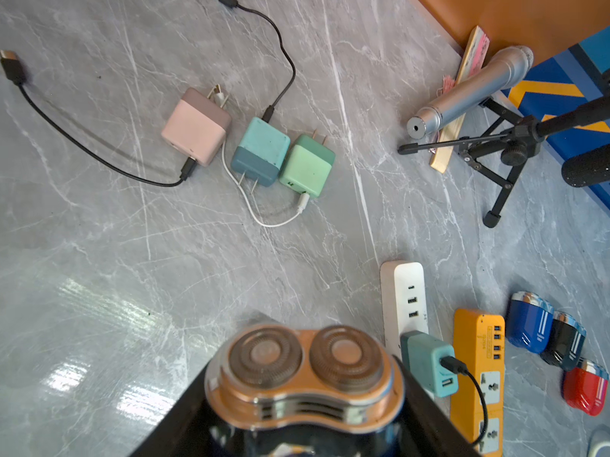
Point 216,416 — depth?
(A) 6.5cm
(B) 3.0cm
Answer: A
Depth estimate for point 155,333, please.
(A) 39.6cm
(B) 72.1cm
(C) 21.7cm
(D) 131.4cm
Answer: C
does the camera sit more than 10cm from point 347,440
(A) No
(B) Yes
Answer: A
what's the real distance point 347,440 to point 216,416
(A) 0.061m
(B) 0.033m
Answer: B
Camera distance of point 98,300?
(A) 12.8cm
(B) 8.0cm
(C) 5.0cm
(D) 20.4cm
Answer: D
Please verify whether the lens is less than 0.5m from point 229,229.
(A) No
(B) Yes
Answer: B
